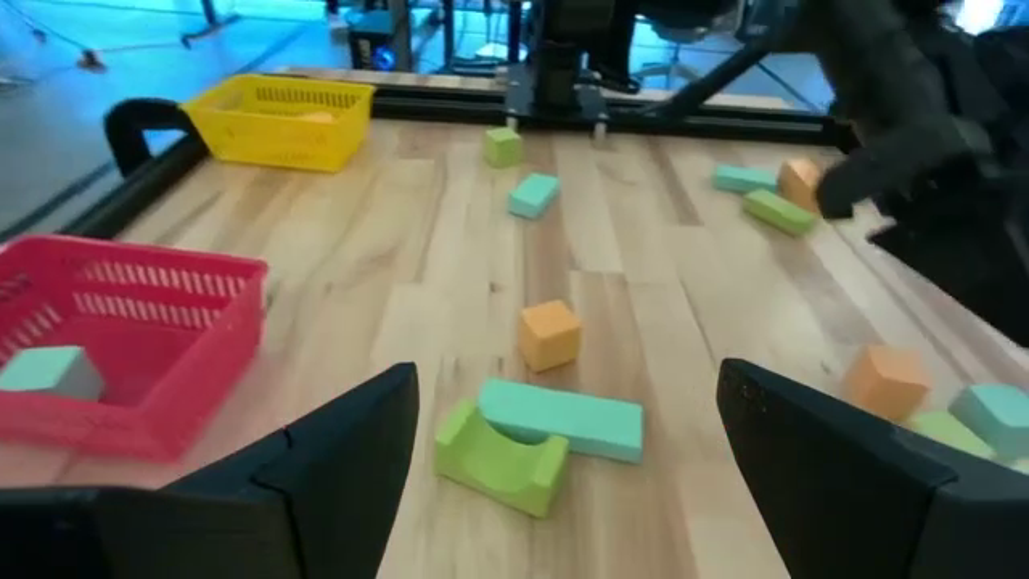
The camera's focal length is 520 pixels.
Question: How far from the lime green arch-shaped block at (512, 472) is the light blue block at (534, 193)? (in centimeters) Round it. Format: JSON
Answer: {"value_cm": 28}

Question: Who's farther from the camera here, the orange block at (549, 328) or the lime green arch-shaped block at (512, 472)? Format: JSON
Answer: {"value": "orange block"}

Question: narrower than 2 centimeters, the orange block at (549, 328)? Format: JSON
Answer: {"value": false}

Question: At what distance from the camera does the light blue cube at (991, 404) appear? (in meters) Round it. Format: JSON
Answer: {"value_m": 0.29}

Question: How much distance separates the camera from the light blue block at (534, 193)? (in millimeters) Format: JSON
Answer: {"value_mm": 478}

